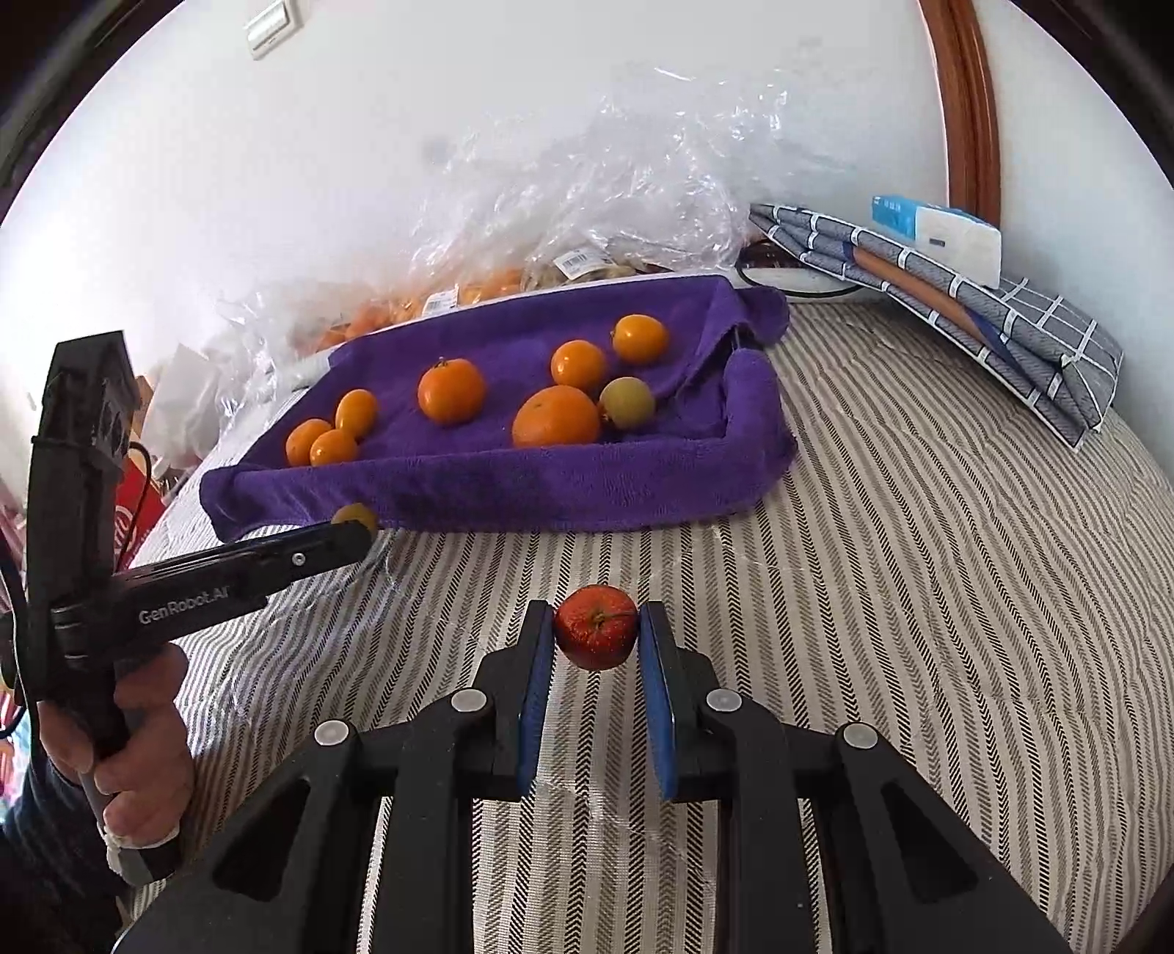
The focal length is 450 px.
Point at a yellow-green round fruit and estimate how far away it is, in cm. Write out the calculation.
Pixel: (625, 402)
Edge pixels: (615, 379), (639, 427)
Size in the image = √((639 - 615)² + (427 - 379)²) = 54 px
Actual size ≈ 2.6 cm
Depth = focal length · actual size / size in the image = 450 · 2.6 / 54 = 21.7 cm
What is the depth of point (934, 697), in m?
0.10
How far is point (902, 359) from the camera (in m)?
0.24
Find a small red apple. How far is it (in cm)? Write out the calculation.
Pixel: (596, 621)
Edge pixels: (595, 585), (595, 671)
Size in the image = 671 - 585 = 86 px
Actual size ≈ 2.3 cm
Depth = focal length · actual size / size in the image = 450 · 2.3 / 86 = 12.0 cm
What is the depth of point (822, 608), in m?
0.14
